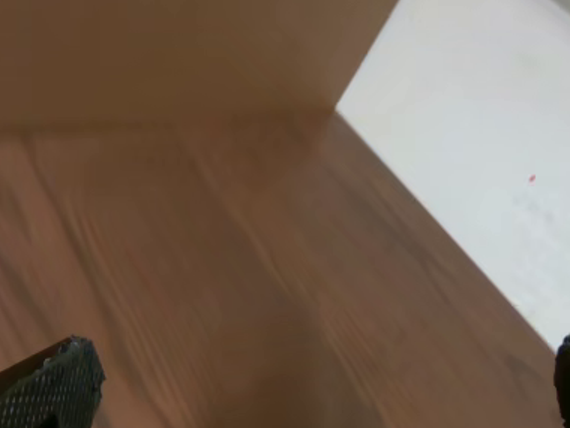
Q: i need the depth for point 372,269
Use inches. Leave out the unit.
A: 26.2
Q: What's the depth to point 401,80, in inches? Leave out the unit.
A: 31.7
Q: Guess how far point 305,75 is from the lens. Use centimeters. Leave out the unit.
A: 79.2
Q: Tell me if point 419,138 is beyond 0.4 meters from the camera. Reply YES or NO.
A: YES
